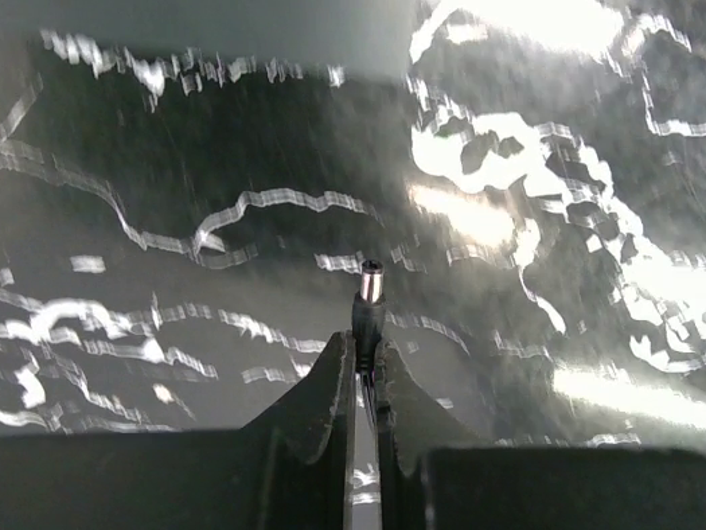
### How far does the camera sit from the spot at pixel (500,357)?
Approx. 20.8 cm

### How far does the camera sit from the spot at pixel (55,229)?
Approx. 17.1 cm

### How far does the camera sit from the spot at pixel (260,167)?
Approx. 16.6 cm

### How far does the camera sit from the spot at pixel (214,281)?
Approx. 18.4 cm

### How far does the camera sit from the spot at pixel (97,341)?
Approx. 19.3 cm

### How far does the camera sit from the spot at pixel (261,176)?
Approx. 16.7 cm

